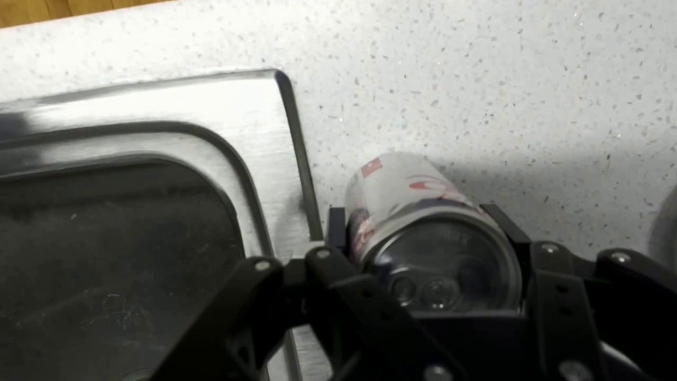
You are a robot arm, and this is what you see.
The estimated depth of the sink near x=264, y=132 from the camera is 0.217 metres.
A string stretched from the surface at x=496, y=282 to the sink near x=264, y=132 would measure 0.143 metres.
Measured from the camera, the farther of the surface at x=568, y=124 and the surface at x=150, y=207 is the surface at x=150, y=207.
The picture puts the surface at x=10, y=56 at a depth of 0.217 metres.
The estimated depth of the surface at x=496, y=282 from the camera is 0.131 metres.
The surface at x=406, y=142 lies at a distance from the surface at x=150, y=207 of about 0.264 metres.
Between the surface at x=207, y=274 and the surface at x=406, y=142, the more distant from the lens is the surface at x=207, y=274.
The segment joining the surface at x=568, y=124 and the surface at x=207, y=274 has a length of 0.330 metres.
